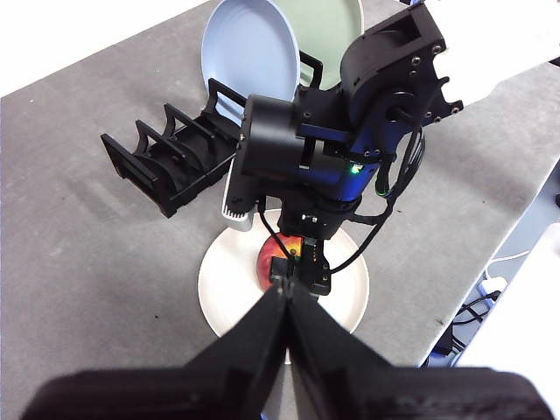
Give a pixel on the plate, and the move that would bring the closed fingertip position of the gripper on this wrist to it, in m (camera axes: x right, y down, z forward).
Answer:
[227,283], offset (-0.072, 0.063, 0.358)

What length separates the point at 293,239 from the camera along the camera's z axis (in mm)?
403

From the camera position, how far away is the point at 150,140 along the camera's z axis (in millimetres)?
626

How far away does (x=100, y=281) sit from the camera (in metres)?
0.497

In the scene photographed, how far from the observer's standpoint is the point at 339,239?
1.724 feet

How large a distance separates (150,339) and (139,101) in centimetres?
43.3

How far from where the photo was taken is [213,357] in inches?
3.22

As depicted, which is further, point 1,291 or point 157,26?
point 157,26

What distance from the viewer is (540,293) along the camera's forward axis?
496mm

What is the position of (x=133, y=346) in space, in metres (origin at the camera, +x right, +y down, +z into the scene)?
(-0.172, 0.152, 0.449)

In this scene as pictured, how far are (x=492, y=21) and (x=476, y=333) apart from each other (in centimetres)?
35.9

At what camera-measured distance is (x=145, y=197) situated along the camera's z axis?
577 millimetres

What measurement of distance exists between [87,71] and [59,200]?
1.035 feet

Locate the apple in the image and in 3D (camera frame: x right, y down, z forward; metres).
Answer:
[269, 260], at (-0.019, 0.055, 0.443)

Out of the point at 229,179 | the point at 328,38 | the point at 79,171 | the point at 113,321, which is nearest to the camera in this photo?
the point at 229,179

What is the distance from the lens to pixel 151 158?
587 mm

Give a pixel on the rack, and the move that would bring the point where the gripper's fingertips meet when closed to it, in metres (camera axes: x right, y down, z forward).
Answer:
(167,167), offset (-0.172, -0.090, 0.443)

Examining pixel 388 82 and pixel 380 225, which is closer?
pixel 388 82

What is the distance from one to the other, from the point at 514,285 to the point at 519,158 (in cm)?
23.3

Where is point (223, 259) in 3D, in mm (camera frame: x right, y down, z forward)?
(-81, 62, 508)
